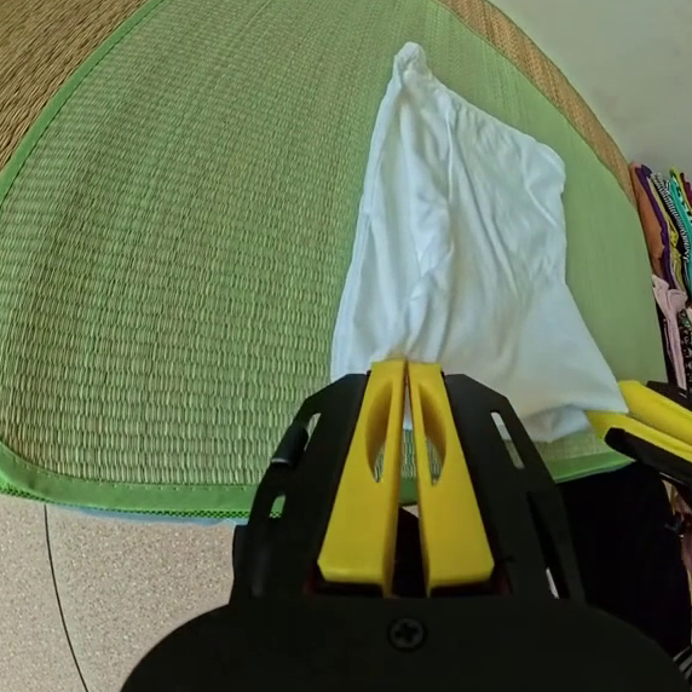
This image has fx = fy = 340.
The spot at (657, 228) is at a depth of 0.737 m.
The spot at (236, 490) is at a depth of 0.184 m.
The spot at (512, 616) is at a depth of 0.040 m.
